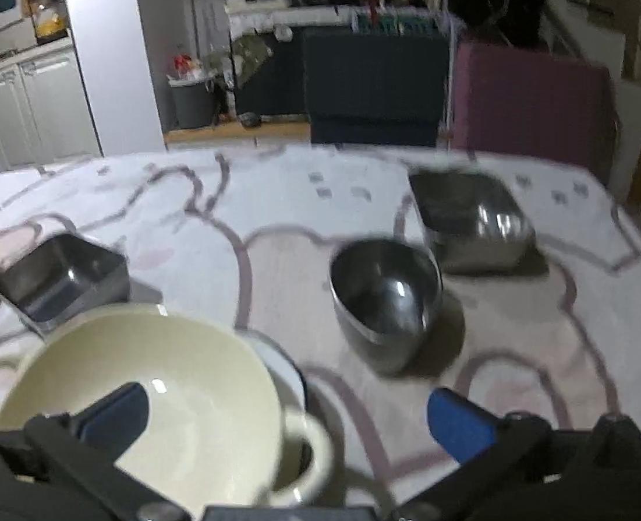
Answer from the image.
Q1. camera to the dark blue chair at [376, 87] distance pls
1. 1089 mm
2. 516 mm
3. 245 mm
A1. 1

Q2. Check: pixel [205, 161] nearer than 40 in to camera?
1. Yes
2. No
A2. 1

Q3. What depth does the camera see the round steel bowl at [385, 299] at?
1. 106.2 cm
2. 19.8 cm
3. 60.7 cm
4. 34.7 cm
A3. 4

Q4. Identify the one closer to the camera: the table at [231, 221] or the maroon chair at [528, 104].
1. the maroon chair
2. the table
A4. 2

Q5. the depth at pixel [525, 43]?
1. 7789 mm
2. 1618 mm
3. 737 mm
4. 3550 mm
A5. 2

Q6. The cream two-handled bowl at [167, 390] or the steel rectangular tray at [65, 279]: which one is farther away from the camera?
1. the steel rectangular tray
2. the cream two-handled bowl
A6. 1

